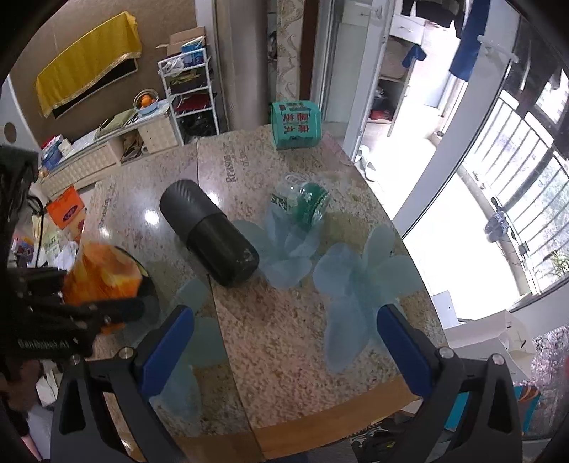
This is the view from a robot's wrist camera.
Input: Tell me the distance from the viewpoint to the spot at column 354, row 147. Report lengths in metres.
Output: ~1.027 meters
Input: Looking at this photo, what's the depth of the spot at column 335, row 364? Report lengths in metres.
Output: ~0.255 meters
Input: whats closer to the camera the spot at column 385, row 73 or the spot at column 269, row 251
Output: the spot at column 269, row 251
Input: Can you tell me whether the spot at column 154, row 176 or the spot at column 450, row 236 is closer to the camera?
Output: the spot at column 154, row 176
